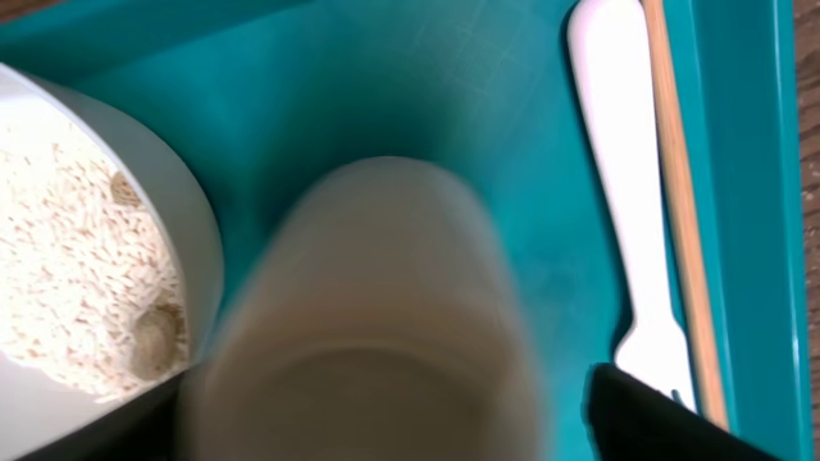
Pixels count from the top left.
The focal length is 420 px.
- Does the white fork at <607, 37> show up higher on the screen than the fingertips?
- Yes.
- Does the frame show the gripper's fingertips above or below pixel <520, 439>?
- Above.
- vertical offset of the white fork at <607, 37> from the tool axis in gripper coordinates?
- Up by 70 millimetres.
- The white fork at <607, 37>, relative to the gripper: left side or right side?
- Right.
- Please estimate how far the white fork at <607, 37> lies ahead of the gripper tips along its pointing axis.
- 58 millimetres.
